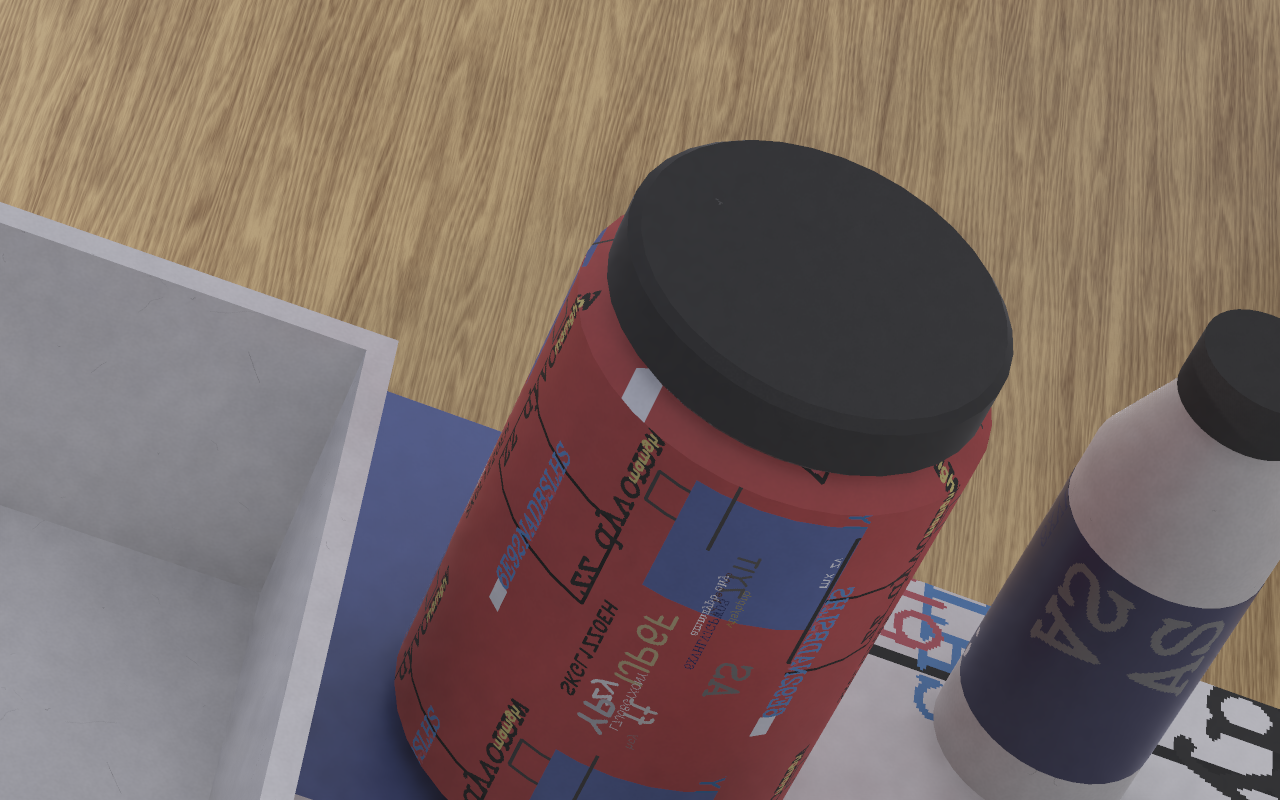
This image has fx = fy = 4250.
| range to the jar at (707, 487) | 0.778 meters |
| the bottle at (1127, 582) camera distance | 0.868 meters |
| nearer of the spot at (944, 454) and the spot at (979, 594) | the spot at (944, 454) |
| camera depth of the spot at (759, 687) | 0.813 meters |
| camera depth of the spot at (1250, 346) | 0.854 meters |
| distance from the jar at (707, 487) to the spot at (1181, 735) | 0.213 meters |
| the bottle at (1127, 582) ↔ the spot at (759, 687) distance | 0.096 meters |
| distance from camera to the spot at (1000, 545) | 2.022 meters |
